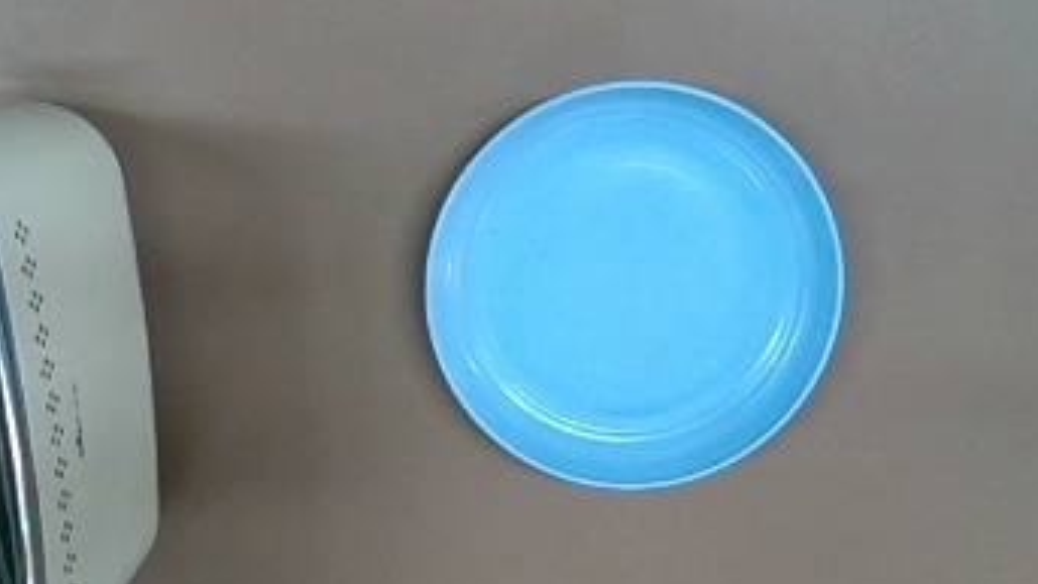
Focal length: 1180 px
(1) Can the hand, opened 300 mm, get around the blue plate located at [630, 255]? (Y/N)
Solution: Y
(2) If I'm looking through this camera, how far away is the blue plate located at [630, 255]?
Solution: Somewhere near 22.5 in.
